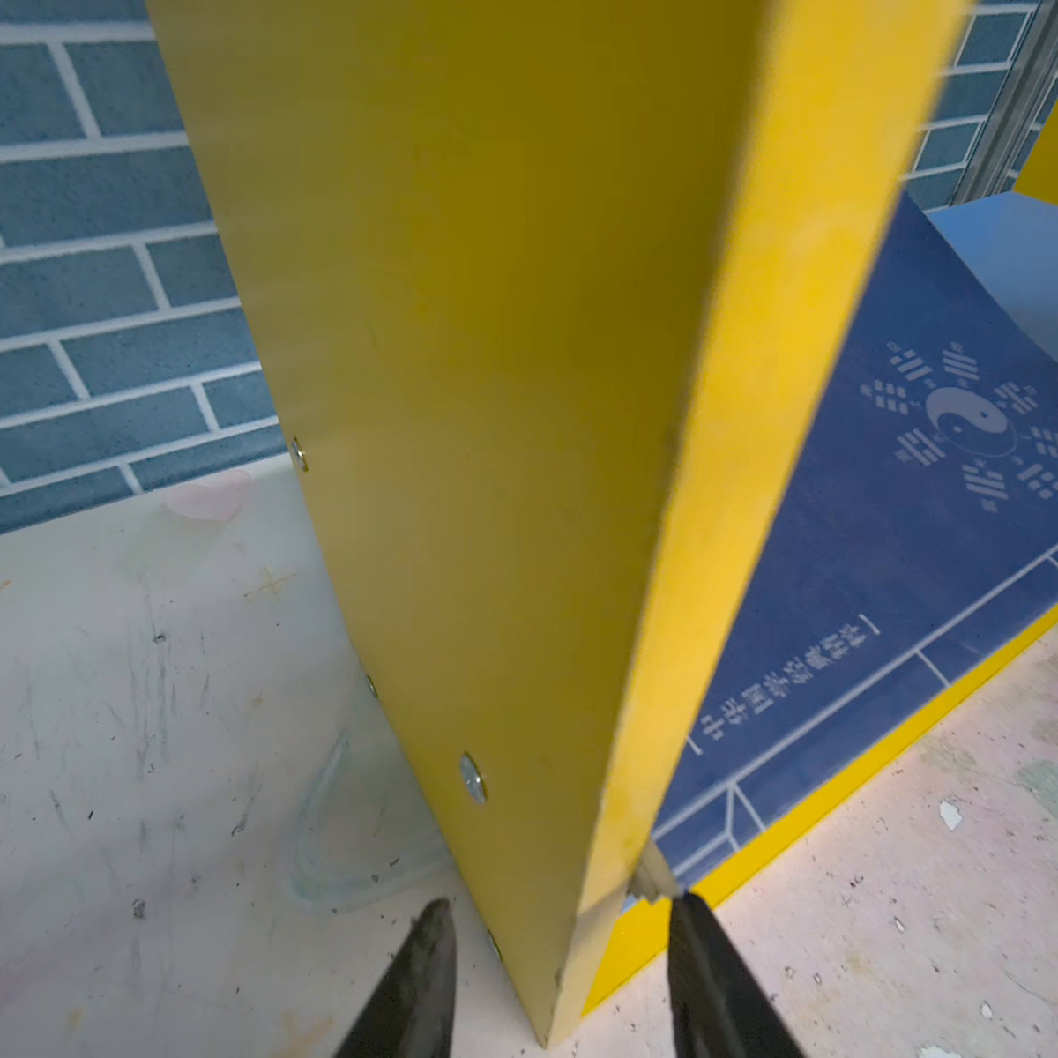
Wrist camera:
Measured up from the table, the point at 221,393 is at 1.4 inches.
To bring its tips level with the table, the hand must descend 6.4 inches.
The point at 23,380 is 2.8 inches above the table.
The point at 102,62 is 8.0 inches above the table.
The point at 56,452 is 0.9 inches above the table.
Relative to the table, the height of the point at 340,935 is 0.0 inches.
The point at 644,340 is 9.8 inches above the table.
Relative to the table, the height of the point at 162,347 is 2.9 inches.
